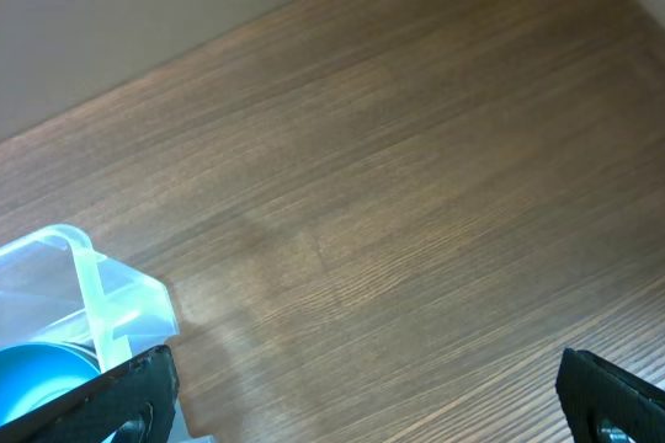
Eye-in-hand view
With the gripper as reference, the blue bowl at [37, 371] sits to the left.
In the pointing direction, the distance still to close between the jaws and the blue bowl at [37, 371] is 189 mm.
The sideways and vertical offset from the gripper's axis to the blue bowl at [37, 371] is 302 mm to the left and 196 mm down.
